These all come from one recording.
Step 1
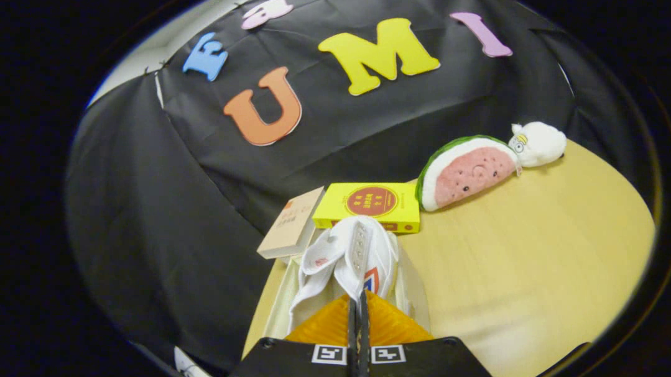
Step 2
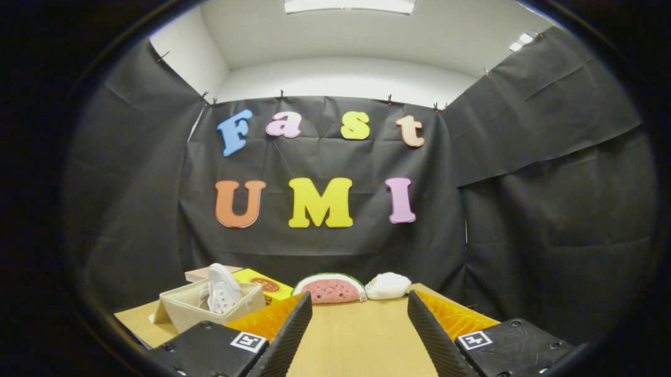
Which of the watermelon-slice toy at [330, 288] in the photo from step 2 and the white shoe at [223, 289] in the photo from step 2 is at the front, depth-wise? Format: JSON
{"answer": "white shoe"}
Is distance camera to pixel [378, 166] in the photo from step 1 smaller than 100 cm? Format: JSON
{"answer": true}
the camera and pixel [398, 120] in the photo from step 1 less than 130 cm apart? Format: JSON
{"answer": true}
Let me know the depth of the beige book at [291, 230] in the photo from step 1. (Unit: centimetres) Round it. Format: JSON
{"answer_cm": 49}
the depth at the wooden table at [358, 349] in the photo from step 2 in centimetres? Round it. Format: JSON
{"answer_cm": 30}
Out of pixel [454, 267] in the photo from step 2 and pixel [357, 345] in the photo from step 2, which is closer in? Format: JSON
{"answer": "pixel [357, 345] in the photo from step 2"}
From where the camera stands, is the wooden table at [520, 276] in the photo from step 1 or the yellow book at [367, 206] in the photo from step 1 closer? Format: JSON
{"answer": "wooden table"}
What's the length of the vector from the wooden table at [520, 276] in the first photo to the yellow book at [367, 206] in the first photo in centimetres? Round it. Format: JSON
{"answer_cm": 38}
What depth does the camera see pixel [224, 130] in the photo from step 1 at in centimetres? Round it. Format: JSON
{"answer_cm": 78}
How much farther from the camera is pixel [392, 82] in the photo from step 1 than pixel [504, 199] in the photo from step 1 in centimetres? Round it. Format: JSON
{"answer_cm": 24}
